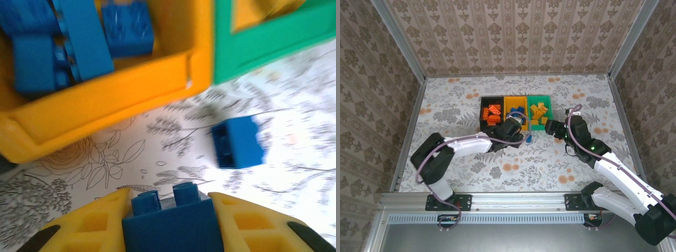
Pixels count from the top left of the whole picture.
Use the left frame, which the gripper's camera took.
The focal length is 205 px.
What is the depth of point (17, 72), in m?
0.11
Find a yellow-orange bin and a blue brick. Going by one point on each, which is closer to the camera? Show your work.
Yellow-orange bin: at (94, 113), depth ≈ 10.9 cm
Blue brick: at (171, 225), depth ≈ 7.0 cm
Comparison: 7.0 < 10.9
Closer: blue brick
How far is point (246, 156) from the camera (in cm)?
12.4
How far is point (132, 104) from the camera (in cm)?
11.6
